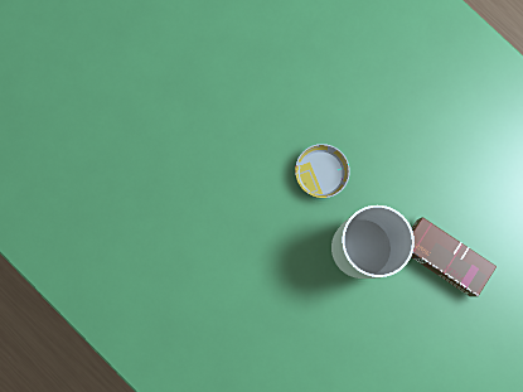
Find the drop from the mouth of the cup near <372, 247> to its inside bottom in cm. approx. 8.5 cm
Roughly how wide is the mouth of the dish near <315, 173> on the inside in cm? approx. 5.6 cm
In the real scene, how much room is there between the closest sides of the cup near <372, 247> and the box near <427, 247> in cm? approx. 0.6 cm
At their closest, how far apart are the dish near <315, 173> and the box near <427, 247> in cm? approx. 8.5 cm
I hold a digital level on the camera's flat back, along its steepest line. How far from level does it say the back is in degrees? approx. 9 deg
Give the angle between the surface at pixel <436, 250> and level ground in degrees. approx. 0 deg
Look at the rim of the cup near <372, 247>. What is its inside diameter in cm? approx. 6.5 cm
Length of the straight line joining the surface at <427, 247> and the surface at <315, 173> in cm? approx. 14.2 cm
